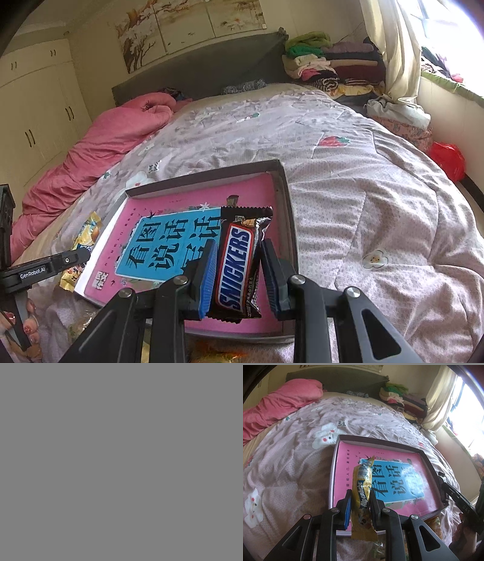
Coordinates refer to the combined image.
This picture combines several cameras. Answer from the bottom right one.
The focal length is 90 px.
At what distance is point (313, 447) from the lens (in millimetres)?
207

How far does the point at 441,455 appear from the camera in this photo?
0.43 metres

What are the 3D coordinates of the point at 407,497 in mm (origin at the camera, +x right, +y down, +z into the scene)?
(104, 67, 188)

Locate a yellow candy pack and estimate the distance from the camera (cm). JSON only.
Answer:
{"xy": [363, 496], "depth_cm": 9.9}

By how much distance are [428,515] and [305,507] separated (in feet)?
0.86

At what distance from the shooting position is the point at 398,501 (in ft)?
0.59

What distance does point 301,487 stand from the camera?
15.0 cm

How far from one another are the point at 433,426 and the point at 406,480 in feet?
5.40

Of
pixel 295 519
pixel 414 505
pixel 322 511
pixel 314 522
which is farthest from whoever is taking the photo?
pixel 414 505

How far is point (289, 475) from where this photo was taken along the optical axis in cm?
15.1

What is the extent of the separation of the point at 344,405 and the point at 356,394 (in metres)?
1.07

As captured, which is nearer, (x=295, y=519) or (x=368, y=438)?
(x=295, y=519)

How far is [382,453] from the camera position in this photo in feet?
0.87

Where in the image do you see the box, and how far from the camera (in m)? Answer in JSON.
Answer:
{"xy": [378, 441], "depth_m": 0.263}

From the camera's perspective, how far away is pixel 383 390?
1265mm

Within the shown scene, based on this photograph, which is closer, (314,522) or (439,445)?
(314,522)

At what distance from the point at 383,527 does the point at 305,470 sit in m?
0.18

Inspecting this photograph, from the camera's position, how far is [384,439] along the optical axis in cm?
34.0

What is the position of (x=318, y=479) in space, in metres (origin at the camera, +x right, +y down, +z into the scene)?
(-0.084, 0.022, 0.166)

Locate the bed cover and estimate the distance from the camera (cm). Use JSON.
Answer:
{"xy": [288, 463], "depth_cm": 16.0}
